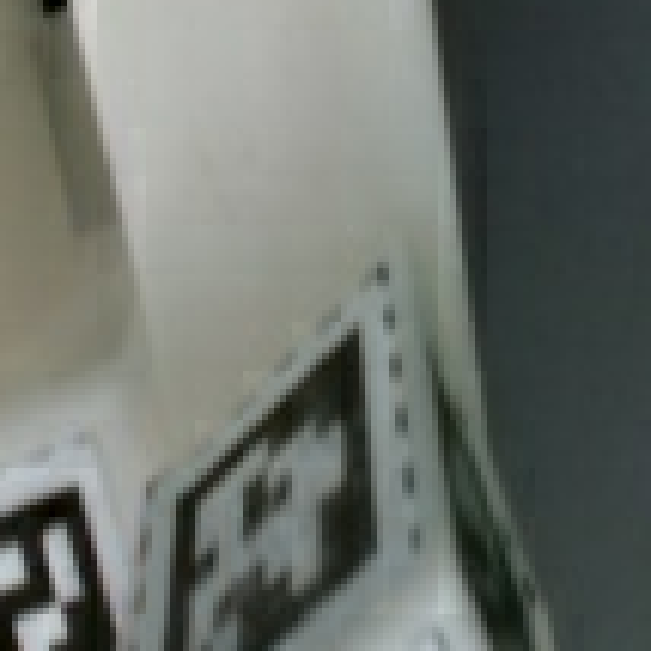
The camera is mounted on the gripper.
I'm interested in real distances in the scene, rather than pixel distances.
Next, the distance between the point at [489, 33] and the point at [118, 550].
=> 11.5cm.
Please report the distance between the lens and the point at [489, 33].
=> 18.8cm.
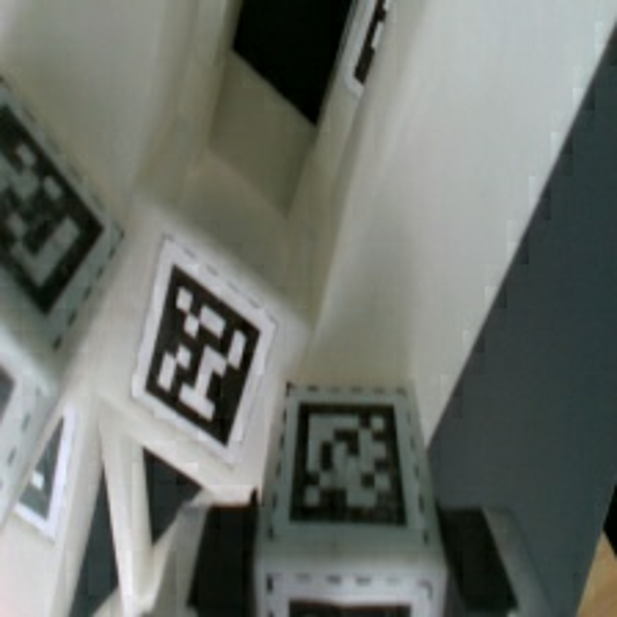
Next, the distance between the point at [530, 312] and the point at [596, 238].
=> 3.4cm.
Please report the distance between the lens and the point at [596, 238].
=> 20.3cm.
